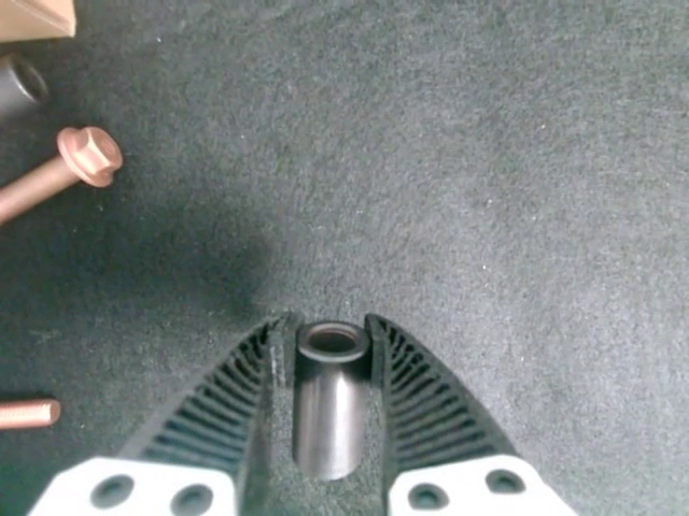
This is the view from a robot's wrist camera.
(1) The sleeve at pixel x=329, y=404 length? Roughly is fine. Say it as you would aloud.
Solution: four centimetres
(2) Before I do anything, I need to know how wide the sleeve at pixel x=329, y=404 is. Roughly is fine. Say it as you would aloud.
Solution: two centimetres
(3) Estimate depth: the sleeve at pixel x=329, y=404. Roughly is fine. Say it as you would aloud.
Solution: twelve centimetres
